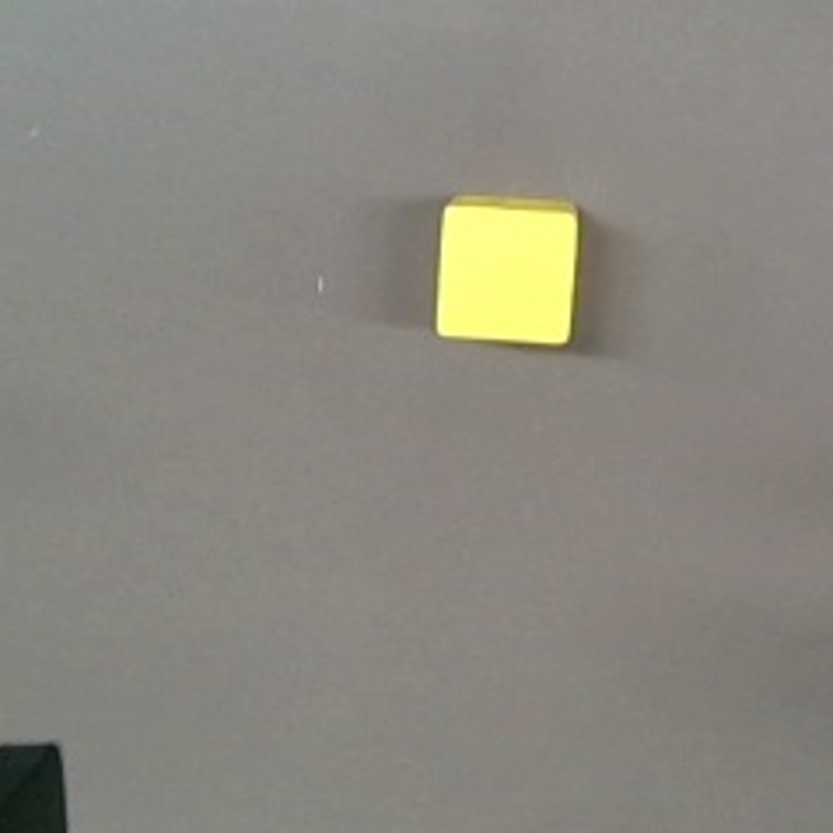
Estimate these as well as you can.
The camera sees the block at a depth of 19.6 inches.
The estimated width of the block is 2.0 inches.
